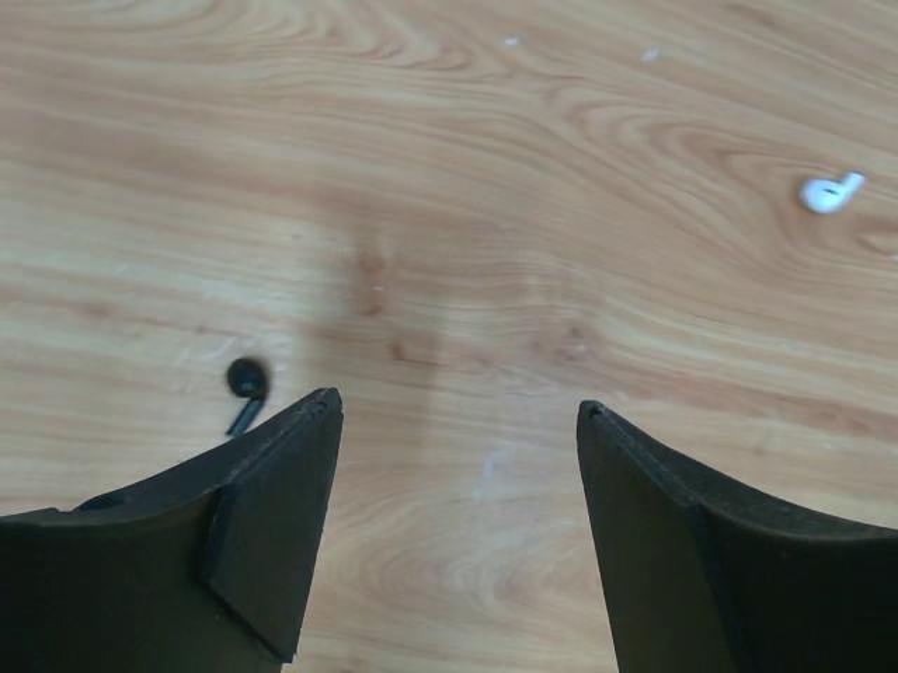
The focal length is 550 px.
Approaching the white earbud seen at (824, 196) to sweep it over to the black earbud seen at (247, 377): come at it from the right or left, in camera terms?
Right.

Which side of the black earbud seen at (247, 377) needs a block so the white earbud seen at (824, 196) can't slide sideways into it, left or right, from the camera's view?
Right.

